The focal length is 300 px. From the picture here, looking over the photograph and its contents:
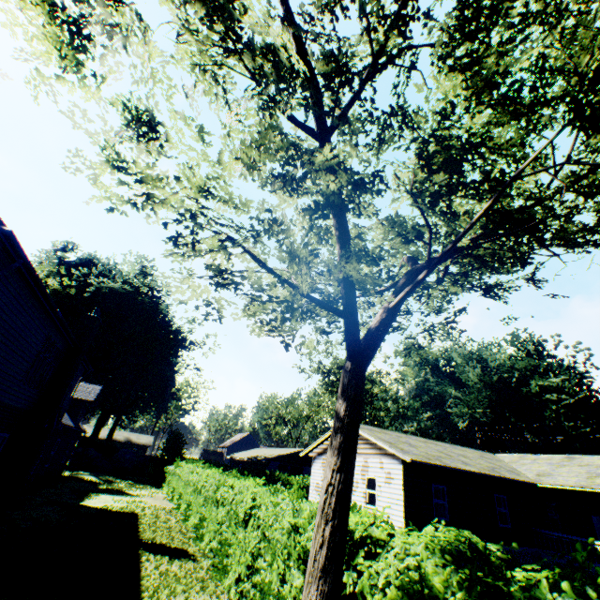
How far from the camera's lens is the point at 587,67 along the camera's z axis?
4824 mm

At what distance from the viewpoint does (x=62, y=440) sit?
2059cm

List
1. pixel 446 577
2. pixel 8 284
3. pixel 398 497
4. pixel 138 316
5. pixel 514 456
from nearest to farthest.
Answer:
pixel 446 577 → pixel 8 284 → pixel 398 497 → pixel 514 456 → pixel 138 316

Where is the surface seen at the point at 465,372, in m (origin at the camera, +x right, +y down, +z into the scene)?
(36.61, 16.08, 66.38)

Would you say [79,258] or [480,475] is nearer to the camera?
[480,475]

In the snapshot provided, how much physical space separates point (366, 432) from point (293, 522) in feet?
44.6

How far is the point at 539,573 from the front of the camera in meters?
3.51

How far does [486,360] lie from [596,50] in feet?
249

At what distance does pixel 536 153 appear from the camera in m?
4.75

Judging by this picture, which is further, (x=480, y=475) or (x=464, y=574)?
(x=480, y=475)

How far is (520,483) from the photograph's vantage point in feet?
63.7

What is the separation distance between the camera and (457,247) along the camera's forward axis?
24.4 ft

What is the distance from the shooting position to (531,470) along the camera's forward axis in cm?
2056

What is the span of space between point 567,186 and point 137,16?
999cm

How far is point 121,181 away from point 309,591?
6.42 m

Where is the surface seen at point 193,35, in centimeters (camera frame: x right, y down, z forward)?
(-208, -517, 586)

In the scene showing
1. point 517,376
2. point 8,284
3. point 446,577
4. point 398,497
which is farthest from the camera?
point 517,376

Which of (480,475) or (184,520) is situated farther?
(480,475)

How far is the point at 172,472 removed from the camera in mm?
25156

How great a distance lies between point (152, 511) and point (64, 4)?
65.9 ft

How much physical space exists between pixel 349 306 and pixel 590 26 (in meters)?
5.30

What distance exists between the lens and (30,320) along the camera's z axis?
34.4 feet

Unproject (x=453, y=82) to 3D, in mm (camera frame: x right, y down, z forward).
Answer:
(3489, -4940, 6828)
